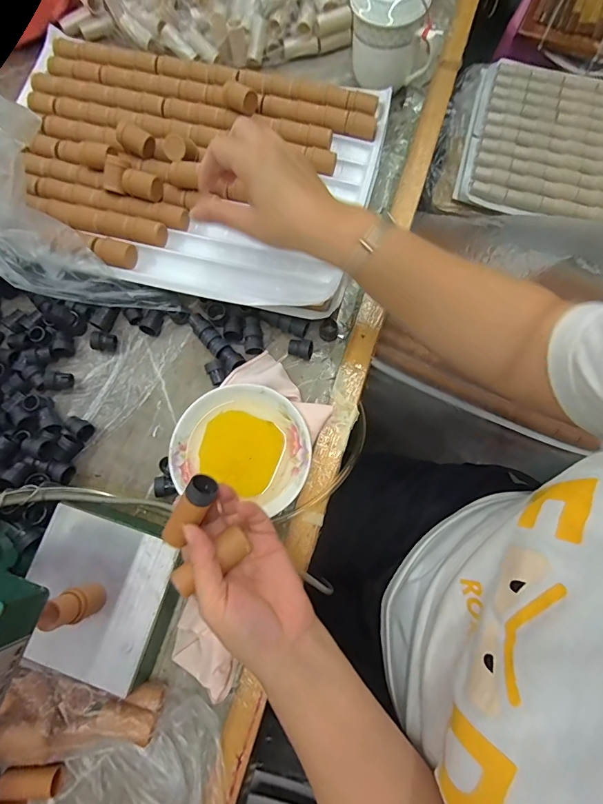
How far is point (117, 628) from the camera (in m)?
0.329
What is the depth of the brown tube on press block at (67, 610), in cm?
31.1
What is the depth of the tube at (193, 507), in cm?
28.3
